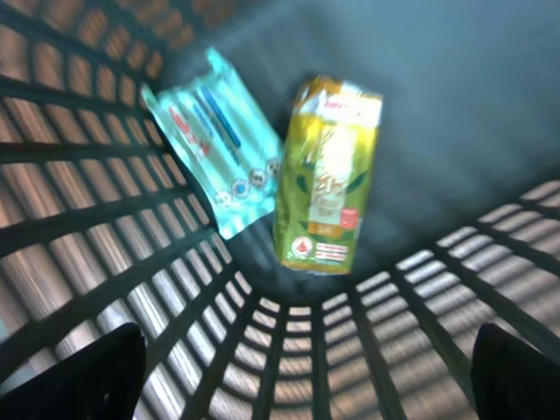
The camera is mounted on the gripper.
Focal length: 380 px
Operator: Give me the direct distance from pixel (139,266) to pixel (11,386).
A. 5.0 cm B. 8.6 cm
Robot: B
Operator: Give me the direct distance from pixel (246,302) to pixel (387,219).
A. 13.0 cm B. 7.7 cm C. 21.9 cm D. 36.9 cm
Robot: A
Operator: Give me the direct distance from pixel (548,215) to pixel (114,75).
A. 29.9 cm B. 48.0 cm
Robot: A
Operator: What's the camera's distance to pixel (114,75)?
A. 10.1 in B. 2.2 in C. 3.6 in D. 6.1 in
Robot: A
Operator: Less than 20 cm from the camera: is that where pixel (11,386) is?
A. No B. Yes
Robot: B
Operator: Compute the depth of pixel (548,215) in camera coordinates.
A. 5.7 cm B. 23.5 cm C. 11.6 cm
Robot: B
